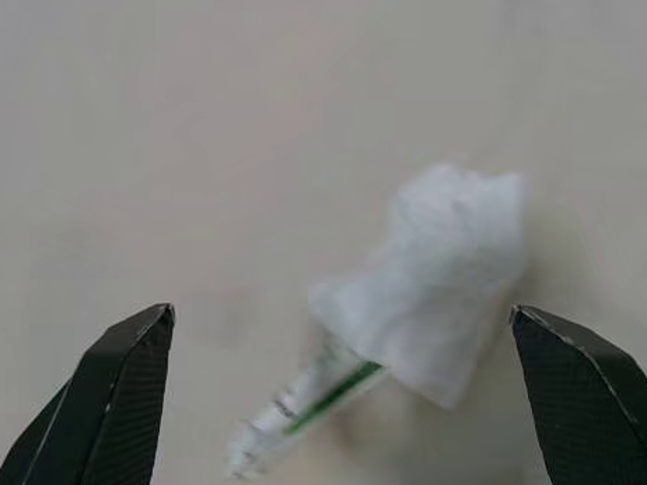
Q: Compute the depth of the wrapper at [294, 411] in camera coordinates.
[A] 10 inches [B] 19 inches
A: [A] 10 inches
Q: Need depth of the spot at [429, 386] from the camera.
[A] 9 inches [B] 17 inches
A: [A] 9 inches
Q: The spot at [412, 452]: less than 4 inches from camera?
[A] Yes [B] No
A: [B] No
Q: Which is nearer in depth, the spot at [137, 435] or the spot at [294, 480]?
[A] the spot at [294, 480] [B] the spot at [137, 435]
A: [B] the spot at [137, 435]
Q: From the camera, how far is the spot at [364, 367]?
[A] 4 inches [B] 9 inches
A: [B] 9 inches
Q: What is the distance between the camera and the spot at [425, 356]?
[A] 9 inches [B] 4 inches
A: [A] 9 inches
Q: I'm wondering how far the wrapper at [294, 411] is from the spot at [137, 435].
[A] 7 inches [B] 13 inches [C] 3 inches
A: [A] 7 inches
Q: If I drew a straight line from the spot at [364, 367] to the spot at [429, 386], how long would it be?
[A] 1 inch [B] 2 inches [C] 9 inches [D] 5 inches
A: [A] 1 inch
